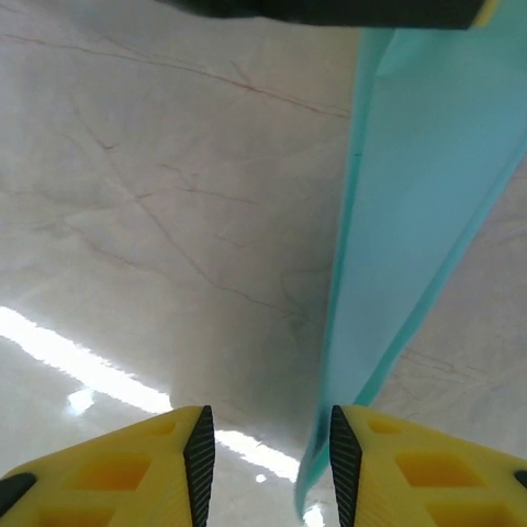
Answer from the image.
sideways offset of the thin turquoise paper sheet at (451, 107) from fingertips: right: 4 cm
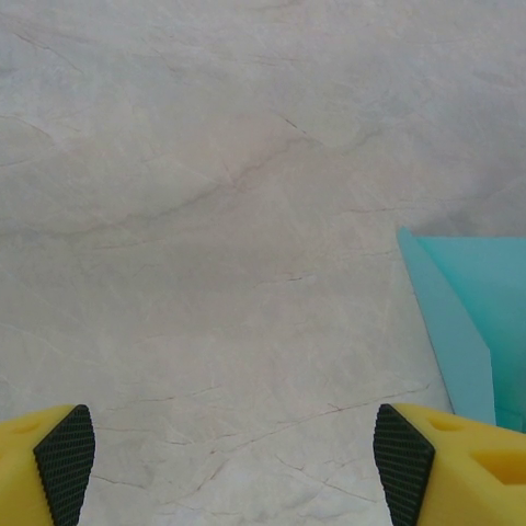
sideways offset of the paper at (510, 369) from fingertips: right: 18 cm
